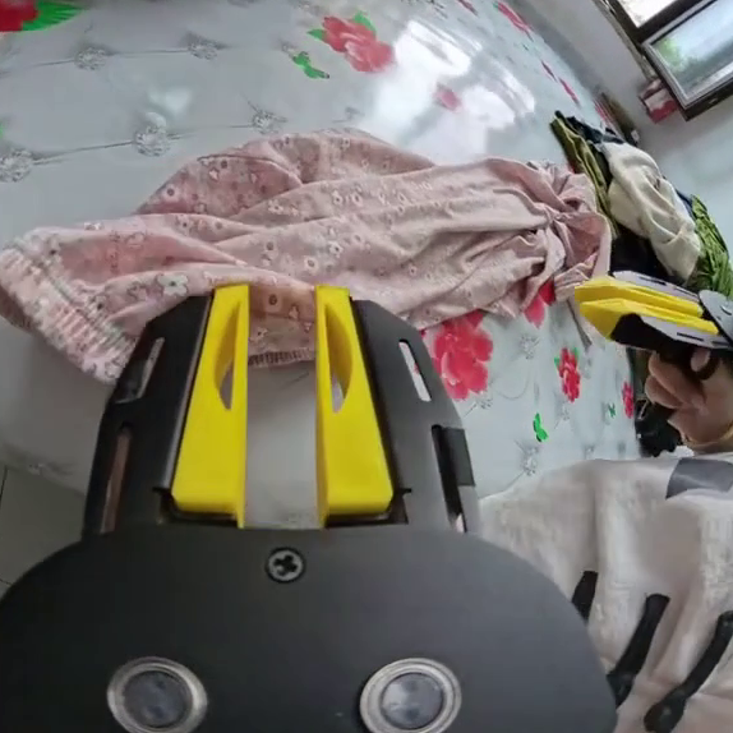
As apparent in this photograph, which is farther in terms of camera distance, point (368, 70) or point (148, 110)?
point (368, 70)

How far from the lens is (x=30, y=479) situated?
17.9 centimetres

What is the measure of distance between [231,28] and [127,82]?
182 mm

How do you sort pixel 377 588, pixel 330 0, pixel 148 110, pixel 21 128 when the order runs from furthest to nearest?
pixel 330 0 > pixel 148 110 > pixel 21 128 > pixel 377 588

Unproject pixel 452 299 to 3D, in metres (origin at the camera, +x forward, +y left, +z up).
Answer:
(0.406, -0.100, 0.073)

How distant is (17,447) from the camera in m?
0.17

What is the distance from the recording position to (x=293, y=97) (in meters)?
0.34

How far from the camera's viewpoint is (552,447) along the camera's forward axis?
52.1 cm

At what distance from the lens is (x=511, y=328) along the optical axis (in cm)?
49.4

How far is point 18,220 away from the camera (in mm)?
172

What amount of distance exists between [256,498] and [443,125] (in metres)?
0.58

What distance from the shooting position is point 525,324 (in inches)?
20.45

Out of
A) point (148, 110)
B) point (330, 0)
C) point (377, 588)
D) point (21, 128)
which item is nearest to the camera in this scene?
point (377, 588)

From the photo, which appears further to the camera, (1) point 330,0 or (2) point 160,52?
(1) point 330,0

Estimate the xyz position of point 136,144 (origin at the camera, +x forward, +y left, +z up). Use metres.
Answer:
(0.232, 0.202, 0.193)

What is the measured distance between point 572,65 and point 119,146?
8.095 ft

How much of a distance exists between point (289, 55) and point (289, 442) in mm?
465

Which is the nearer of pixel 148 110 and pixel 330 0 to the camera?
pixel 148 110

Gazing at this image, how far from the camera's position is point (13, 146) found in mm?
161

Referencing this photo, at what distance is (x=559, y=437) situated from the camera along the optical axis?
0.54m

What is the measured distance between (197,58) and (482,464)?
572 mm

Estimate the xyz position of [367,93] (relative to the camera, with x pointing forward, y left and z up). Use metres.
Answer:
(0.409, -0.017, 0.375)

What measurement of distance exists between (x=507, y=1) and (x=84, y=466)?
229.7cm
